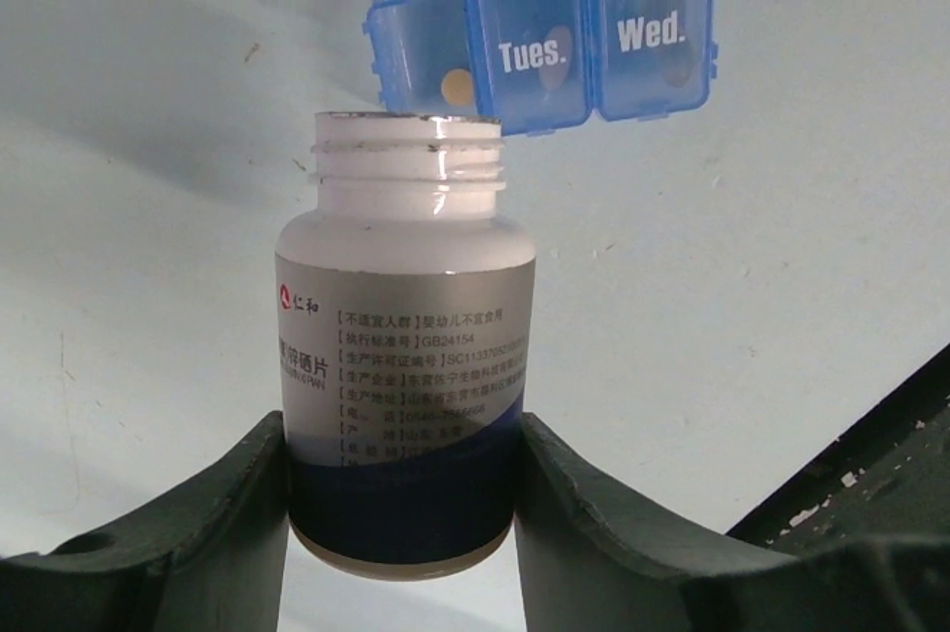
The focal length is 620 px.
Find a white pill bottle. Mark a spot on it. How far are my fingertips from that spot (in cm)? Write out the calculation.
Where the fingertips would meet: pixel (410, 424), depth ~ 14.9 cm
White pill bottle: pixel (406, 265), depth ~ 10.0 cm
Ahead = object depth - fingertip depth = 10.0 - 14.9 = -4.9 cm
Right of the fingertips ~ 0.0 cm
Down from the fingertips ~ -3.2 cm
Total distance = sqrt(ahead**2 + right**2 + down**2) = sqrt((-4.9)**2 + 0.0**2 + (-3.2)**2) = 5.9 cm
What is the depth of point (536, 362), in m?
0.237
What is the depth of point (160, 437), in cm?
31.5
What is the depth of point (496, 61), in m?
0.158
